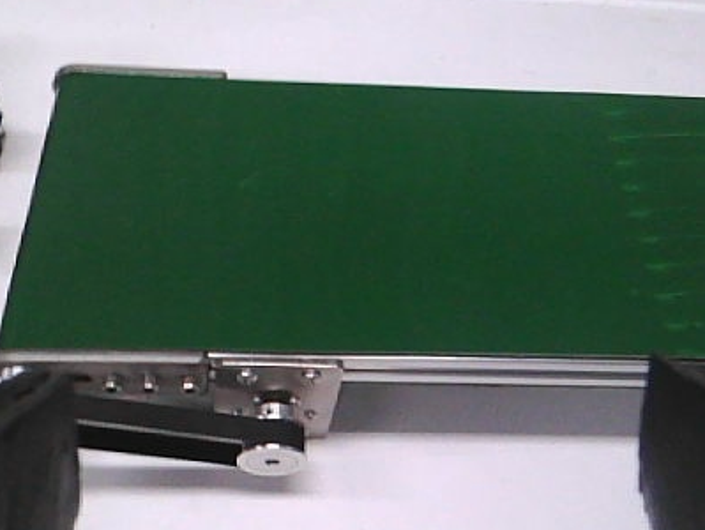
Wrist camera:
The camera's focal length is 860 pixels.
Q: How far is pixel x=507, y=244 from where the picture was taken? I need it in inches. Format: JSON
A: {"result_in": 14.6}
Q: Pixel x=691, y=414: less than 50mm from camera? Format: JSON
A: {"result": false}
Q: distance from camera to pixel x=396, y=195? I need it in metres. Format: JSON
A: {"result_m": 0.382}
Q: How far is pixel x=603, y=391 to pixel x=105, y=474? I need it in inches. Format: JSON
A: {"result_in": 8.4}
